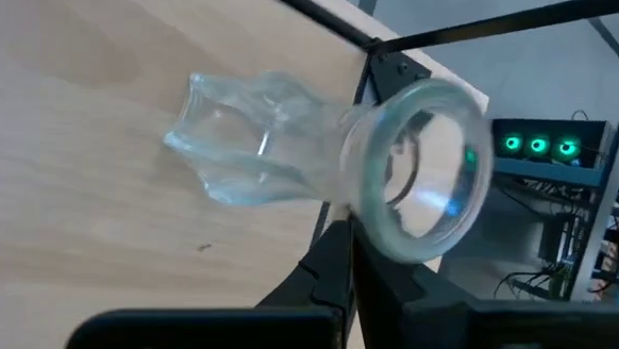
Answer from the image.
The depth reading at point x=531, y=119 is 1.61 m.
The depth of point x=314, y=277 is 0.07 m.
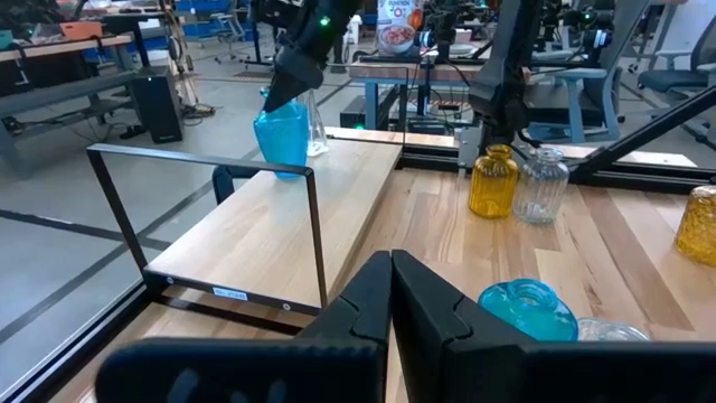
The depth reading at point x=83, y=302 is 1.57 m.
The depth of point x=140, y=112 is 3.24 m.
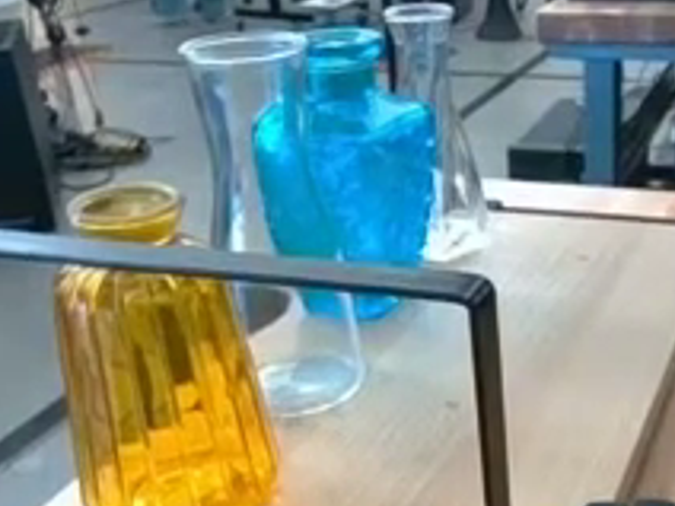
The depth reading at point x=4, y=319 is 2.93 m.
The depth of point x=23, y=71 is 3.59 m.
